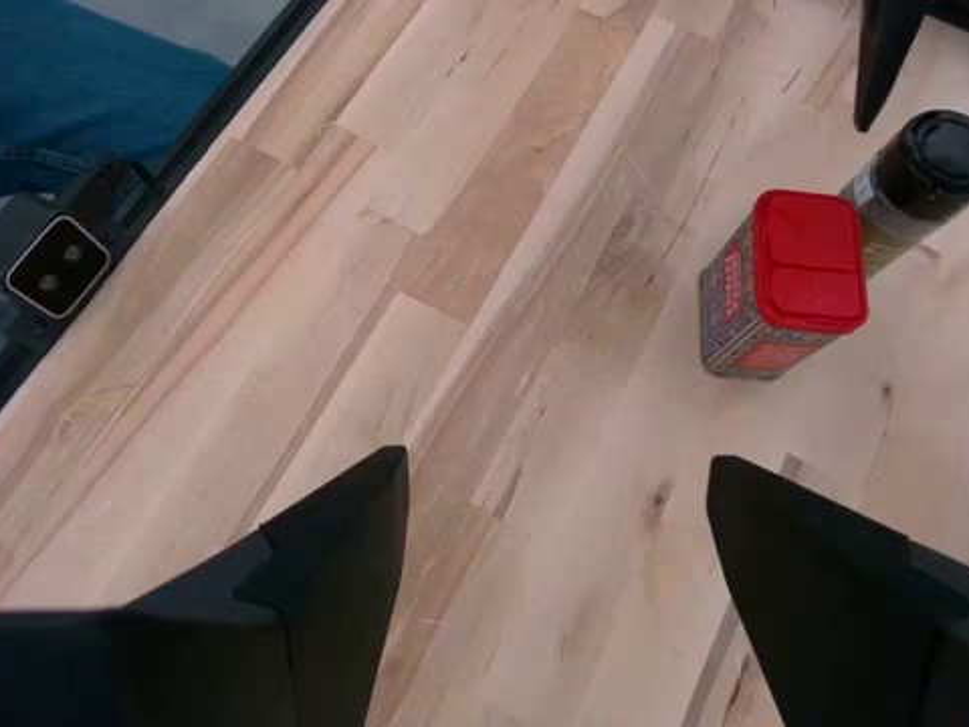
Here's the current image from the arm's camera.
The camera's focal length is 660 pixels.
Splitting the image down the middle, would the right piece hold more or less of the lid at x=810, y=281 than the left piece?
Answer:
More.
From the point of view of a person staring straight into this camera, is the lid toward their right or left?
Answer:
Left.
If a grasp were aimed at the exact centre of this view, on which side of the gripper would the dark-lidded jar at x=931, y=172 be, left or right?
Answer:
Right.
